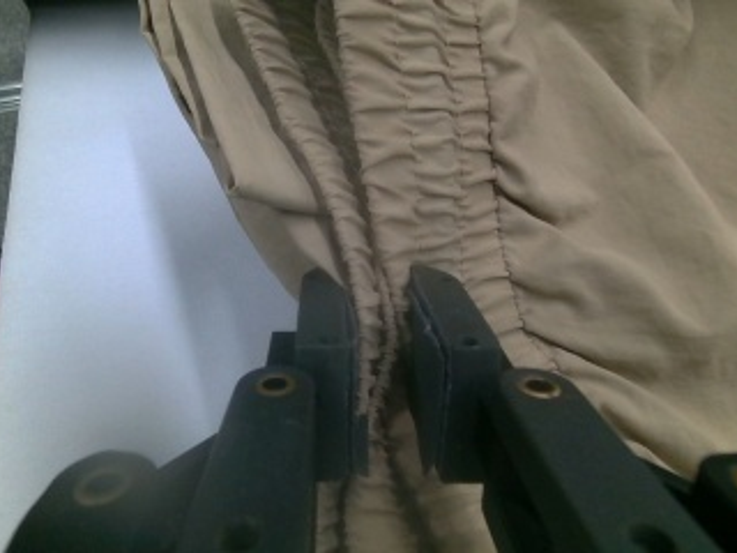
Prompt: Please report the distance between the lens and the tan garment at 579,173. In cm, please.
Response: 13.6 cm, roughly.

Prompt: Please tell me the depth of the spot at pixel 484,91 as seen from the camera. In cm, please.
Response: I'd estimate 11.5 cm.

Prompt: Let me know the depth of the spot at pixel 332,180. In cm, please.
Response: 10.0 cm from the camera.

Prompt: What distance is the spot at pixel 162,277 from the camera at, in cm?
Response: It's 15.0 cm away.

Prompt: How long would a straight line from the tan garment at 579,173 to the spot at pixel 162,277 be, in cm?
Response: It comes to 12.3 cm.

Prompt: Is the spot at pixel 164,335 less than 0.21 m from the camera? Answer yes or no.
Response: yes

